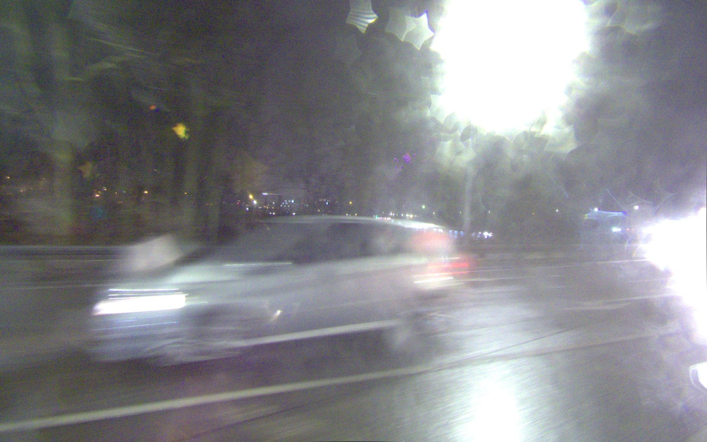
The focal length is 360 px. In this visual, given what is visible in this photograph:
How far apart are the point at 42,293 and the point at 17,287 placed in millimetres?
443

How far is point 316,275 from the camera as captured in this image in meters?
4.24

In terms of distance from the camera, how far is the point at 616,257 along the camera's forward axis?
1765 centimetres

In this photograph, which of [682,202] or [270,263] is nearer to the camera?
[270,263]

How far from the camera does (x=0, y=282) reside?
7.88 metres

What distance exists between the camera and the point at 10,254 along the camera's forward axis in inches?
327

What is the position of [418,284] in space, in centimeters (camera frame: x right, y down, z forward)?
(83, 77, 477)

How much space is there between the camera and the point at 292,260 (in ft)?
13.7

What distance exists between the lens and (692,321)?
236 inches

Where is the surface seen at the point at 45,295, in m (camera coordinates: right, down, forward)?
(-5.76, 1.28, 6.72)

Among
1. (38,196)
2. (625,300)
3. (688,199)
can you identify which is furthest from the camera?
(688,199)

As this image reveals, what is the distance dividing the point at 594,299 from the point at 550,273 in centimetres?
437

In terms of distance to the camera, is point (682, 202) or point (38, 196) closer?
point (38, 196)

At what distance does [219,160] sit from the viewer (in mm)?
13457

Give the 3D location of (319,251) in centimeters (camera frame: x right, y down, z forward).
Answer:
(-52, 37, 511)

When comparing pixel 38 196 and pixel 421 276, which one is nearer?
pixel 421 276

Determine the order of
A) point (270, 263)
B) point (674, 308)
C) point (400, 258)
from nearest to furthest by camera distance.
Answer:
point (270, 263) < point (400, 258) < point (674, 308)

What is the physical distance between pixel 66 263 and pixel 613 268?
17.2 m

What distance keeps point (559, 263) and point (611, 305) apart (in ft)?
28.9

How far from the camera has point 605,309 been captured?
6.80 meters

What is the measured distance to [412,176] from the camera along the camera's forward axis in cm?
1911

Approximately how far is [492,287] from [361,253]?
17.9ft

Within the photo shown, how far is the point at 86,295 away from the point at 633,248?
23.8 meters
